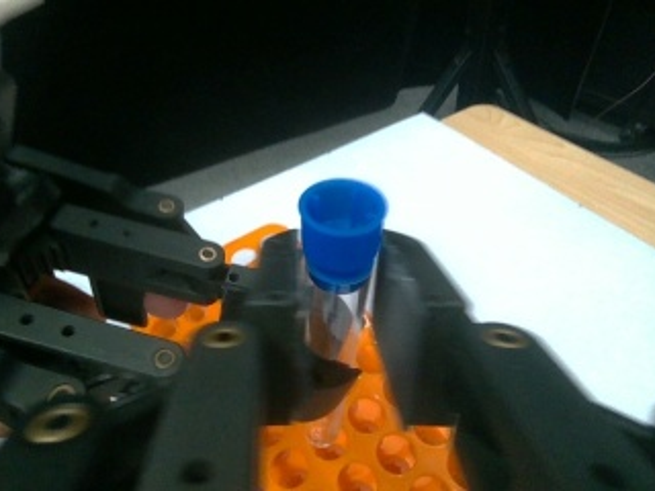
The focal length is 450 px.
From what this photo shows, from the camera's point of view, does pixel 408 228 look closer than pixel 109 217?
No

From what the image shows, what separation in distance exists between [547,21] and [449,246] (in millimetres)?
1244

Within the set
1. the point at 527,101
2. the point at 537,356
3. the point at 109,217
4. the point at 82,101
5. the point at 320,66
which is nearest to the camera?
the point at 537,356

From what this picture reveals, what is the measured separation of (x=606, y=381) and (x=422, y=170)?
234 mm

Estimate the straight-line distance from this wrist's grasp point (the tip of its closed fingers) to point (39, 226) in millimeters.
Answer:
88

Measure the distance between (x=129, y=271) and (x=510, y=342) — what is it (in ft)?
0.37

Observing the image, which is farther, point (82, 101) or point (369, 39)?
point (369, 39)

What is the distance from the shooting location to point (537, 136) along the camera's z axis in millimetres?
498

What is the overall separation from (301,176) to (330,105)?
1017 mm

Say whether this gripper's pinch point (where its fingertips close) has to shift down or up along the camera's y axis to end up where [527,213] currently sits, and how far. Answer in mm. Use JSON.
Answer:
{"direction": "up", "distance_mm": 33}

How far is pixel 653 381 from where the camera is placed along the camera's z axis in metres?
0.28

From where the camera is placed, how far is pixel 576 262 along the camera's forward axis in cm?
34.5

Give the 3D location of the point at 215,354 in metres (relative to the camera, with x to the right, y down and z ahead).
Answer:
(-0.016, 0.015, 0.061)

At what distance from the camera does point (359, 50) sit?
131.4 centimetres

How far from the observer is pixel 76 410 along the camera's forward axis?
5.4 centimetres

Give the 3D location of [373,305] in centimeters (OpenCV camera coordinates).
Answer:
(0.9, 1.2, 9.2)

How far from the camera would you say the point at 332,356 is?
0.10 metres

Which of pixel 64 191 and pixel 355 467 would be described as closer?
pixel 64 191

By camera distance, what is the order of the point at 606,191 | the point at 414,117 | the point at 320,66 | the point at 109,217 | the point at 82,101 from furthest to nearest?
1. the point at 320,66
2. the point at 82,101
3. the point at 414,117
4. the point at 606,191
5. the point at 109,217

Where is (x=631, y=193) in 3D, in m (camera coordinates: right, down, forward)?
(0.275, -0.047, 0.423)

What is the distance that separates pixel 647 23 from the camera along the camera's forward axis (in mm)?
1195

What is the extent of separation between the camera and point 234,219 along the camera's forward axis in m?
0.40

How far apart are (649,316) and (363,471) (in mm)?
229

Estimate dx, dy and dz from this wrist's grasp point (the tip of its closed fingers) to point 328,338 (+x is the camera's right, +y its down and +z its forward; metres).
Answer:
(0.000, 0.014, -0.016)

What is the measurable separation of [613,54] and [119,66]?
1.31m

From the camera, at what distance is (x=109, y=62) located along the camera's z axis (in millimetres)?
1006

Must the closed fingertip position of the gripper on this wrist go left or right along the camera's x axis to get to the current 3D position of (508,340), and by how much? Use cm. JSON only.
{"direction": "right", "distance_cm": 2.6}
